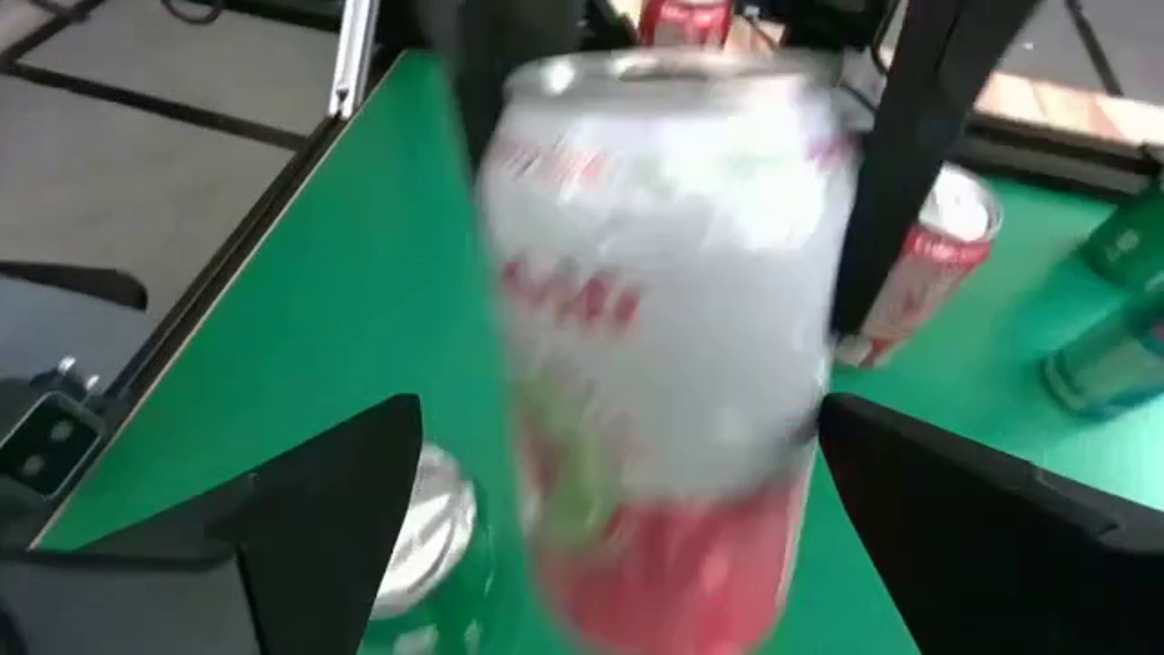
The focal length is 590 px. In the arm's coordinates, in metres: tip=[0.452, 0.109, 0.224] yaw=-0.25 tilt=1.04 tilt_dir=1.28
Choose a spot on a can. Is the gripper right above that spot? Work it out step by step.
Can: at (959, 221)
Going straight down, the gripper lands at: (635, 423)
Gap right in the image ≈ 0.189 m
Gap up in the image ≈ 0.172 m
Image right, in the arm's axes = (cos(yaw), sin(yaw)) = (cos(-0.25), sin(-0.25)) = (0.969, -0.247)
Image up, in the arm's axes = (-sin(yaw), cos(yaw)) = (0.247, 0.969)
Move = gap right × image right + gap up × image up = 0.189 × (0.969, -0.247) + 0.172 × (0.247, 0.969) = (0.226, 0.120) m
Target = tip + move = (0.452, 0.109) + (0.226, 0.120) = (0.678, 0.229) m
Length of the move = √(0.226² + 0.120²) = 0.256 m
Lined up (within 0.02 m)? 0.256 ≥ 0.02, so no
